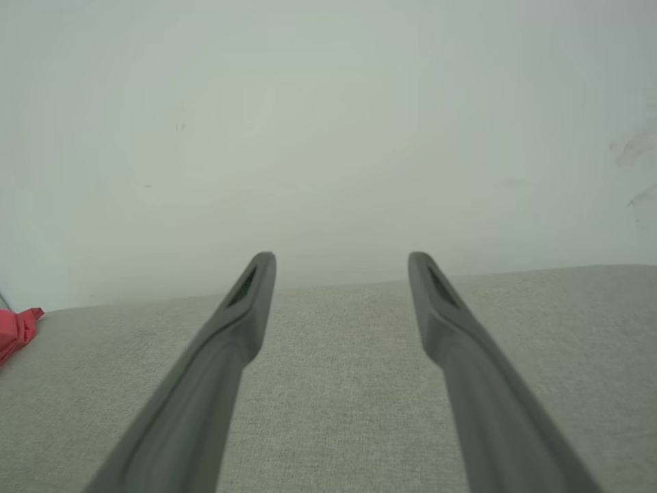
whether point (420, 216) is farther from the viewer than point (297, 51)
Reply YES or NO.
YES

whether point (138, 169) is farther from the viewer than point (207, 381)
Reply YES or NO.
YES

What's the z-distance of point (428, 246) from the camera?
23.6 inches

